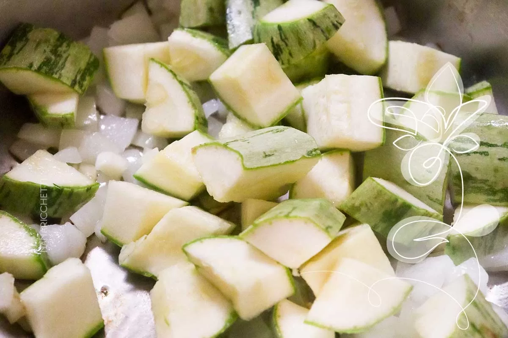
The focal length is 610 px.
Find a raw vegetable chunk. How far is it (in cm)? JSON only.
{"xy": [255, 164], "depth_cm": 16.0}
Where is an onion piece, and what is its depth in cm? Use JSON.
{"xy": [63, 241], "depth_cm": 18.3}
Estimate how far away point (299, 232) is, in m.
0.161
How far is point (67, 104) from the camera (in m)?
0.196
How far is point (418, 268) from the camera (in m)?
0.177
